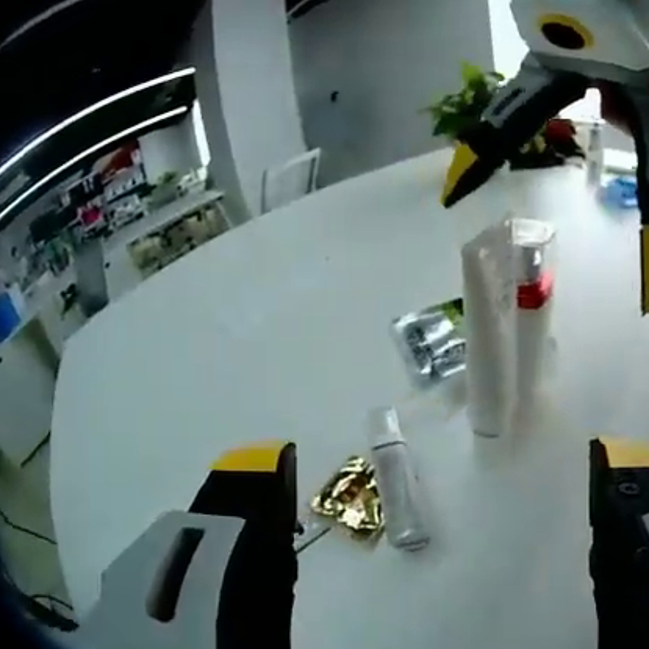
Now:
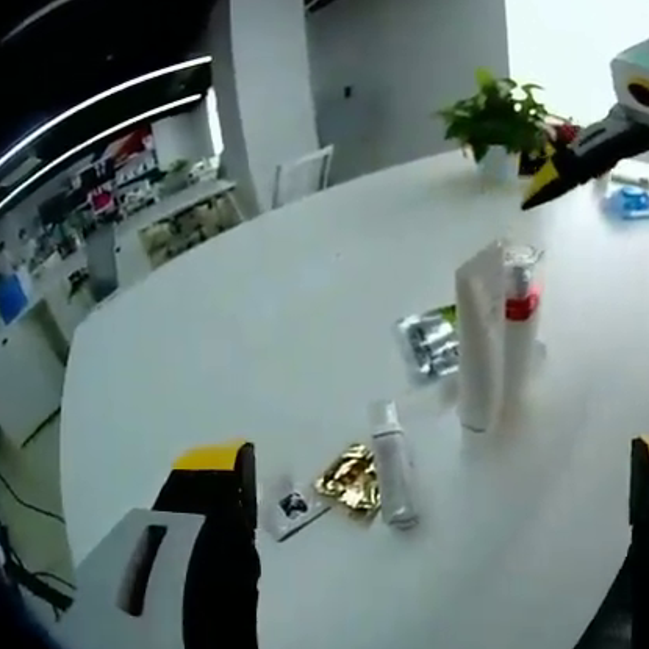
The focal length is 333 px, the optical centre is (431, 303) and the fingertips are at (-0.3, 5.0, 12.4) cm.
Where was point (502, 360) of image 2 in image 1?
[514, 354]
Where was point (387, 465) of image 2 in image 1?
[389, 480]
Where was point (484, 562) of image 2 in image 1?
[503, 582]
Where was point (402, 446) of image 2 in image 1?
[406, 458]
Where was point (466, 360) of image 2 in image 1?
[475, 355]
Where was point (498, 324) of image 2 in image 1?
[509, 312]
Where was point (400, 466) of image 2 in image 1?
[404, 481]
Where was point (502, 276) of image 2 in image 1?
[512, 258]
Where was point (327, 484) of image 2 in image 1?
[325, 502]
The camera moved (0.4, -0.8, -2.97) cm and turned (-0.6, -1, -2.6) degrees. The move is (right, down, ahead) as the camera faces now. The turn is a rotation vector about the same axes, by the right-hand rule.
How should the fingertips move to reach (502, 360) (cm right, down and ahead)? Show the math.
Match in image 1: (514, 354)
Lens distortion: small
Without the rotation = (514, 354) rotated by (0.6, 1, 2.6) degrees = (518, 355)
Parallax in x = 518 - 502 = 16 px
Pixels from centre = 518 - 431 = 87 px
Depth = (focal length · move right - pixels from centre · move ahead) / parallax = (333 · 0.4 - 87 · (-2.97)) / 16 = (133.2 - (-258.39)) / 16 = 391.59 / 16 = 24.5 cm
Right of the camera ≈ 5.4 cm
Down from the camera ≈ 4.3 cm
Offset = (right, down, depth) - fingertips = (5.4, 4.3, 24.5) - (-0.3, 5.0, 12.4) = (5.7, -0.7, 12.1) cm
If I closed now, would that point be between the fingertips? no
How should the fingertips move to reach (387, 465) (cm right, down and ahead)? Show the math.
Match in image 1: (389, 480)
Lens distortion: too large to triangulate
Depth ≈ 24.1 cm
Right of the camera ≈ -3.6 cm
Down from the camera ≈ 12.9 cm
Offset = (right, down, depth) - fingertips = (-3.6, 12.9, 24.1) - (-0.3, 5.0, 12.4) = (-3.3, 7.9, 11.7) cm
If I closed now, would that point be between the fingertips? no
